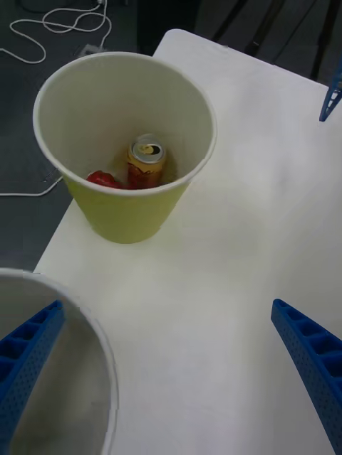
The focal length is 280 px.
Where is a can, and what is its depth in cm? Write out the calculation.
Position in the image: (145, 160)
Endpoints: (127, 161), (164, 161)
Span in the image = 164 − 127 = 37 px
Physical span ≈ 5.9 cm
Depth = focal length × physical span / span in the image = 280 × 5.9 / 37 = 44.6 cm
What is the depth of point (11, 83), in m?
1.574
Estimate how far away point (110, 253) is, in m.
0.493
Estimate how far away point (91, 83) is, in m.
0.372
